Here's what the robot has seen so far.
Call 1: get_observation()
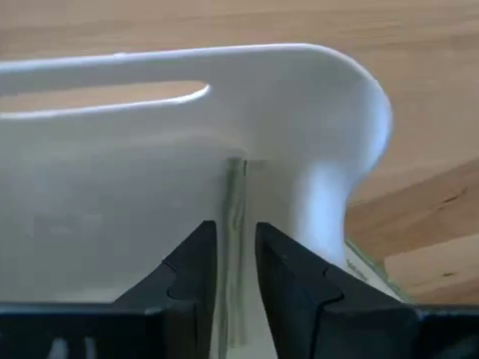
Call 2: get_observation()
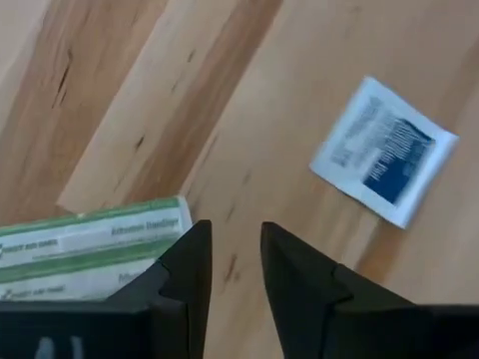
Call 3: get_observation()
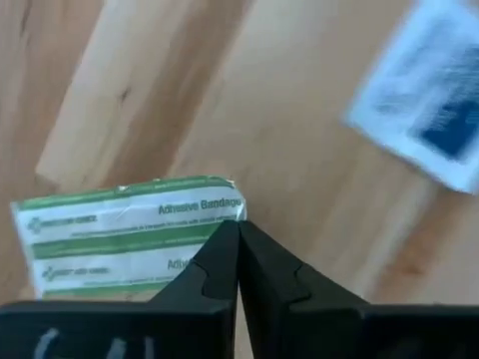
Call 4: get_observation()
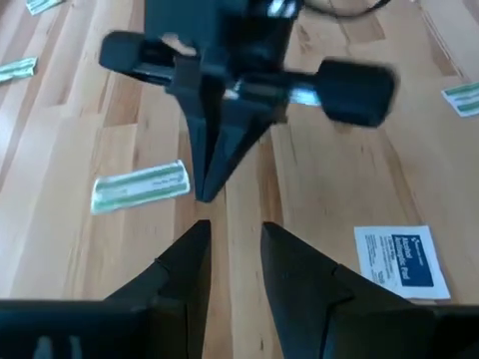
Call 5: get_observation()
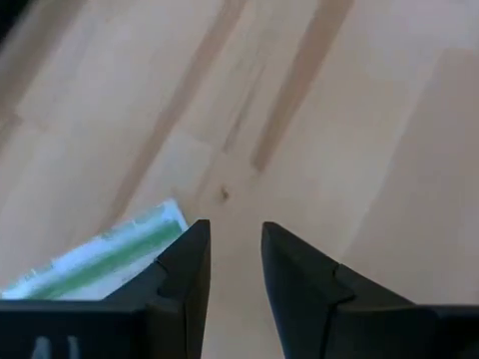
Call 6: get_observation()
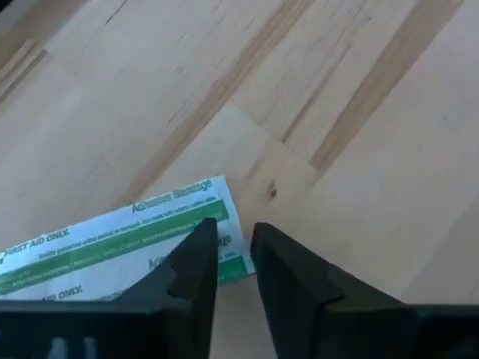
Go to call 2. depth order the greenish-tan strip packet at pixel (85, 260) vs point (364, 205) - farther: Point (364, 205).
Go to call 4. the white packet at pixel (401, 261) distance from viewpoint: 23.3cm.
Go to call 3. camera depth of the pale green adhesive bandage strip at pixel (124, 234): 11.0cm.
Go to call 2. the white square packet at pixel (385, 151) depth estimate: 16.2cm.
